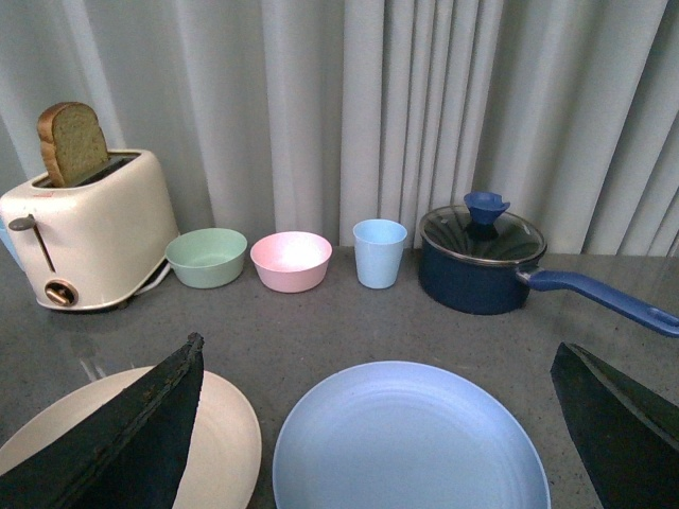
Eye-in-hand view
* **fingertip-to-light blue plate at (404, 435) distance:** 13.2 inches
